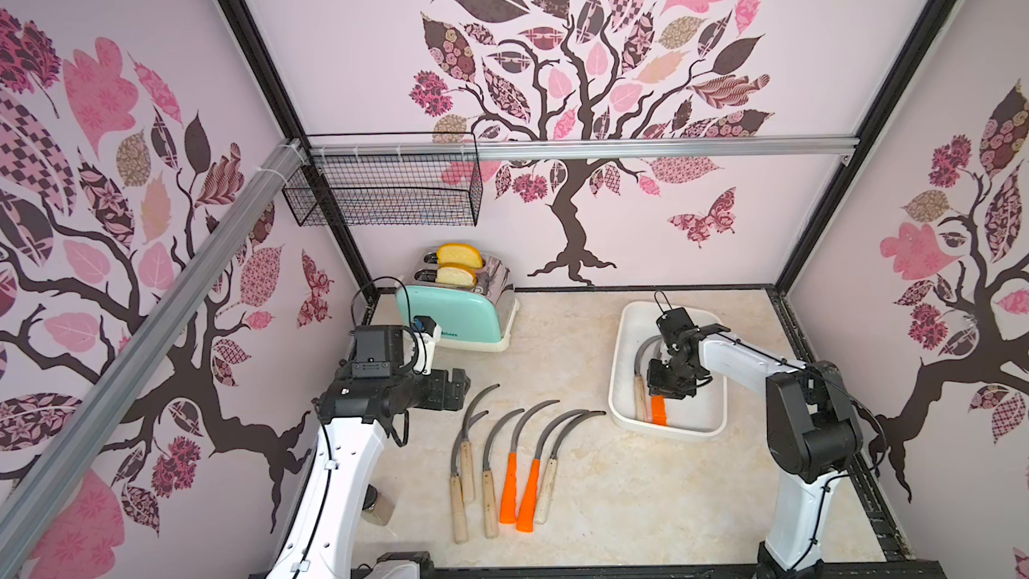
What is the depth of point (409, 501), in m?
0.874
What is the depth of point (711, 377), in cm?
81.3
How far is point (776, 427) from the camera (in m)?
0.555
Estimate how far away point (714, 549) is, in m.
0.810
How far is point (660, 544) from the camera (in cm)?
81.7
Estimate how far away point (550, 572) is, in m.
0.785
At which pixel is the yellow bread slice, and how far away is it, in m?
(475, 260), 1.034 m
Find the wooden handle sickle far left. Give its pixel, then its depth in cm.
(460, 518), 83.1 cm
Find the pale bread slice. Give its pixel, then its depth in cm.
(454, 274), 99.7 cm
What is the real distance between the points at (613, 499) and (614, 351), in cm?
32.4
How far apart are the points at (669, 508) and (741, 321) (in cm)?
58.0
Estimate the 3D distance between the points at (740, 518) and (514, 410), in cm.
51.3
